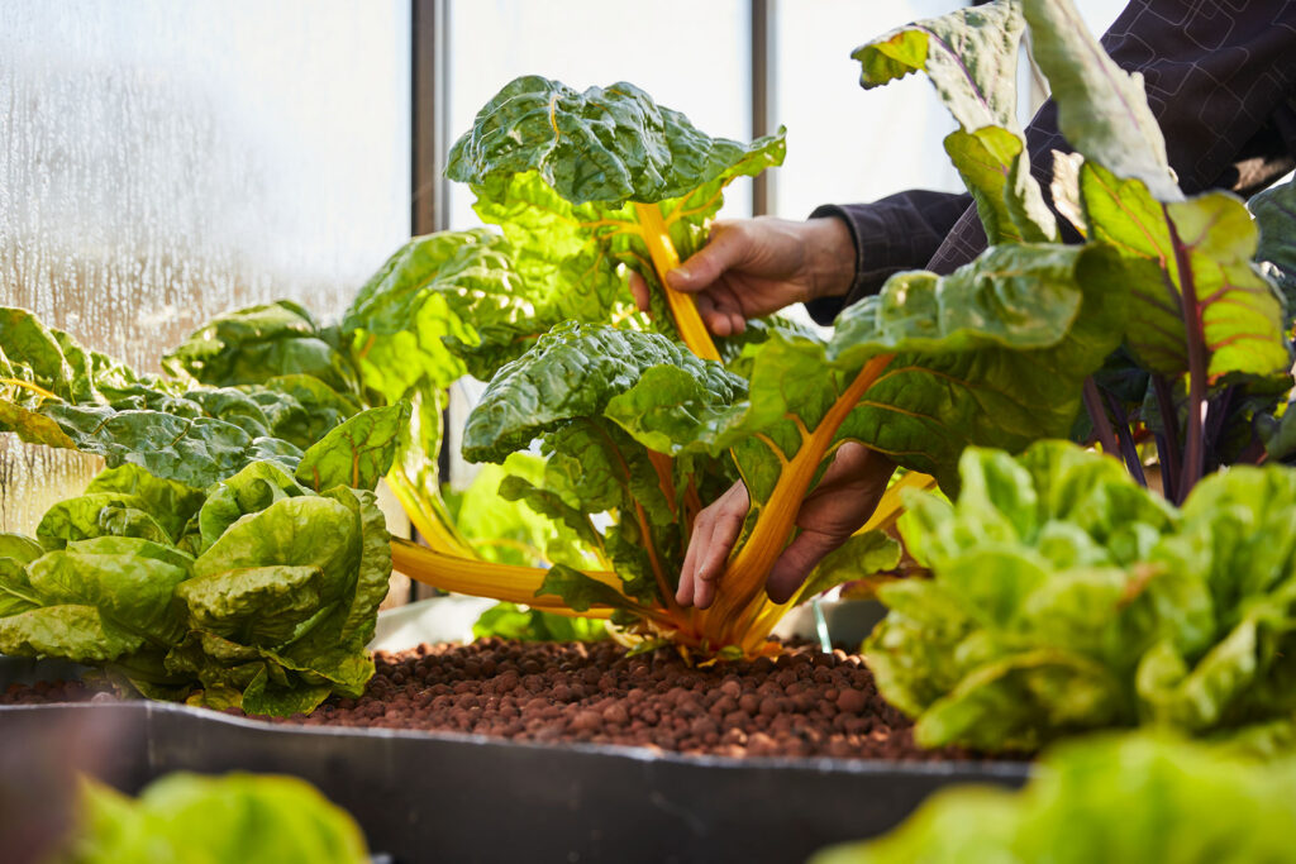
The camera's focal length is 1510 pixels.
Measured side to side, is the swiss chard plant near (725, 397) larger than 0.2 m? Yes or no?
Answer:
Yes.
what length is the crinkled green leaf near (933, 381)
Report lengths in m. No need to be exact.
Answer:
0.31 m.
The orange chard stem near (781, 511) — depth, in m? No need to be exact.
Answer:
1.10 m.
What is the longest dimension of the orange chard stem near (781, 511), in m? No need to be exact.
Answer:
0.24 m.
Before I pick it up, is the orange chard stem near (781, 511) wider than 0.06 m? Yes or no?
Answer:
No.
Compute the norm of the vector from the crinkled green leaf near (933, 381) to the orange chard stem near (781, 511). Report lengths in m. No need to be exact.
Answer:
0.17 m.
